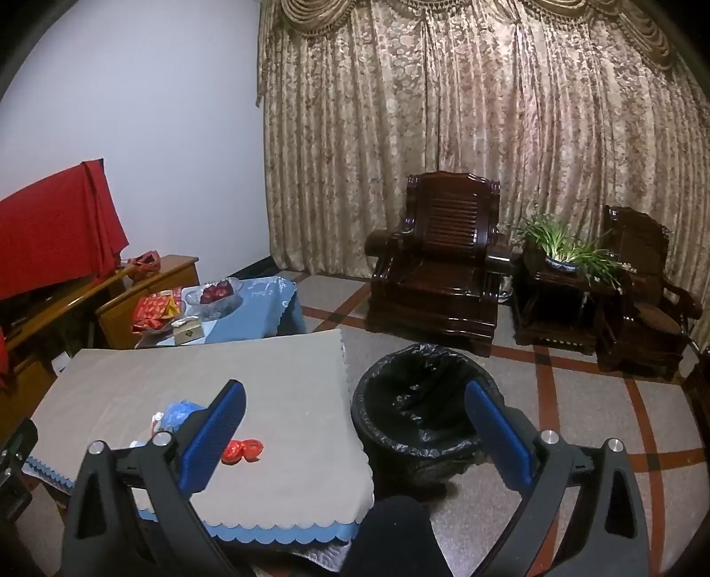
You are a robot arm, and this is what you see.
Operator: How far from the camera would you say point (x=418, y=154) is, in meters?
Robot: The depth is 1.884 meters.
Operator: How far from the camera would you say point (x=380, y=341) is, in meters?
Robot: The depth is 1.675 meters.
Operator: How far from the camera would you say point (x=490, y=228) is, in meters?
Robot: The depth is 1.706 meters.
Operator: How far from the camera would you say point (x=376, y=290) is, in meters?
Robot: The depth is 1.644 meters.
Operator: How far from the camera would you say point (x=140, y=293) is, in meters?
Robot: The depth is 1.257 meters.
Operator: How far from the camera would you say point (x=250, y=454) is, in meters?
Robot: The depth is 0.456 meters.
